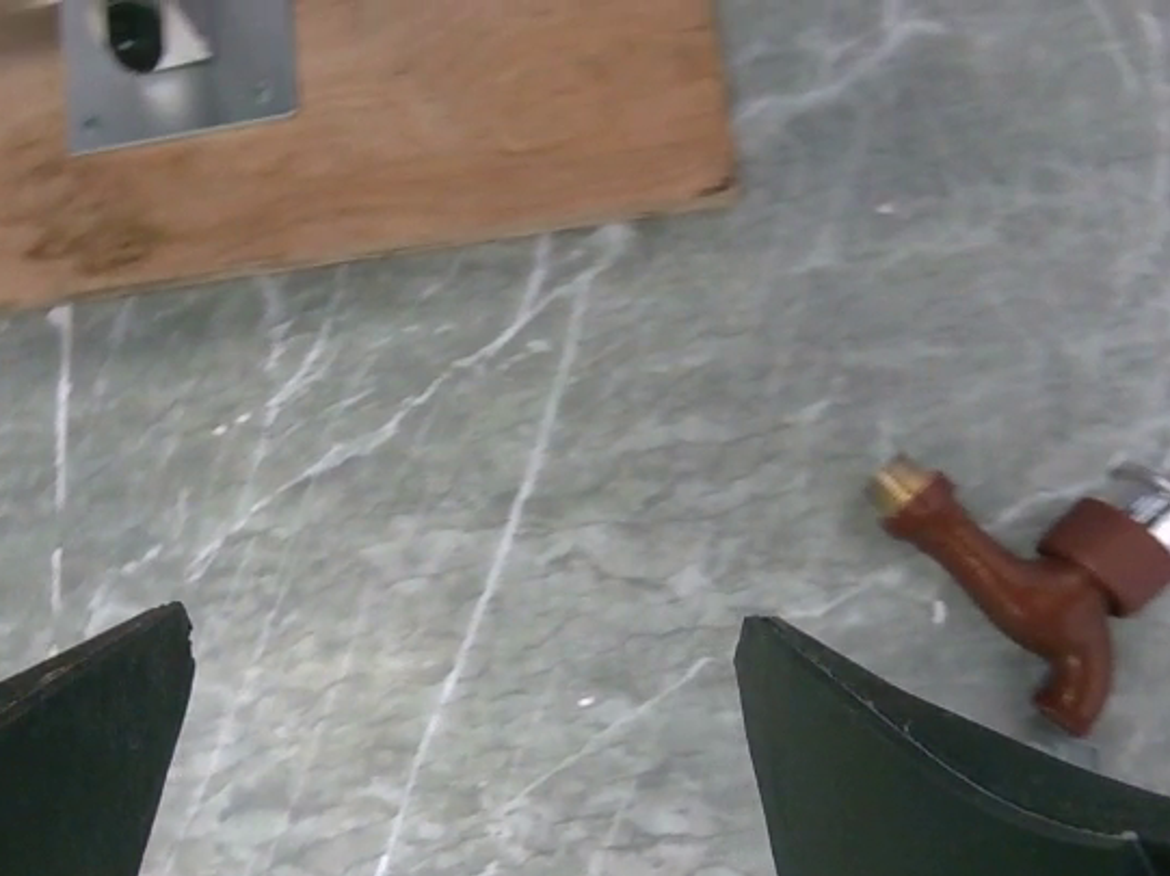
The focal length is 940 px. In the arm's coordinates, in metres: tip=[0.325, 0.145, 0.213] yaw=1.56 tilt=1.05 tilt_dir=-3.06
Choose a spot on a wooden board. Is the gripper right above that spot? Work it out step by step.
Wooden board: at (507, 117)
Spot straight below the gripper: (568, 661)
Gap right in the image ≈ -0.020 m
Gap up in the image ≈ 0.212 m
Image right, in the arm's axes = (cos(yaw), sin(yaw)) = (cos(1.56), sin(1.56)) = (0.011, 1.000)
Image up, in the arm's axes = (-sin(yaw), cos(yaw)) = (-1.000, 0.011)
Move = gap right · image right + gap up · image up = -0.020 · (0.011, 1.000) + 0.212 · (-1.000, 0.011) = (-0.212, -0.018) m
Goal = tip + move = (0.325, 0.145) + (-0.212, -0.018) = (0.113, 0.127) m
Distance to move = √((-0.212)² + (-0.018)²) = 0.213 m
Lined up (within 0.02 m)? 0.213 ≥ 0.02, so no
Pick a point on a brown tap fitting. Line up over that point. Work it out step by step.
Brown tap fitting: at (1117, 546)
Spot straight below the gripper: (568, 661)
Gap right in the image ≈ 0.178 m
Gap up in the image ≈ 0.035 m
Image right, in the arm's axes = (cos(yaw), sin(yaw)) = (cos(1.56), sin(1.56)) = (0.011, 1.000)
Image up, in the arm's axes = (-sin(yaw), cos(yaw)) = (-1.000, 0.011)
Move = gap right · image right + gap up · image up = 0.178 · (0.011, 1.000) + 0.035 · (-1.000, 0.011) = (-0.033, 0.178) m
Goal = tip + move = (0.325, 0.145) + (-0.033, 0.178) = (0.292, 0.323) m
Distance to move = √((-0.033)² + 0.178²) = 0.181 m
Lined up to begin with (within 0.02 m)? 0.181 ≥ 0.02, so no
